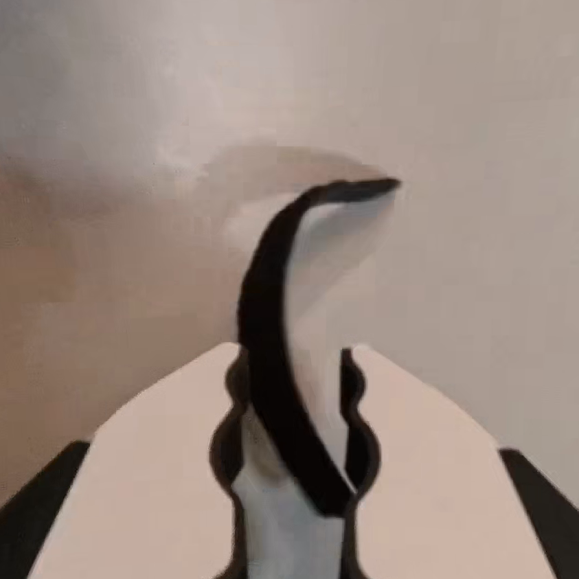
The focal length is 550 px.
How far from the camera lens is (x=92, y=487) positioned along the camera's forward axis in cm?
8.2

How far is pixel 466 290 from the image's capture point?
0.200 metres

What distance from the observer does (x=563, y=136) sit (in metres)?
0.239

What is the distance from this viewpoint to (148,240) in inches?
7.17

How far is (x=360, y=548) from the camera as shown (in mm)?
71

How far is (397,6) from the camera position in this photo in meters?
0.246
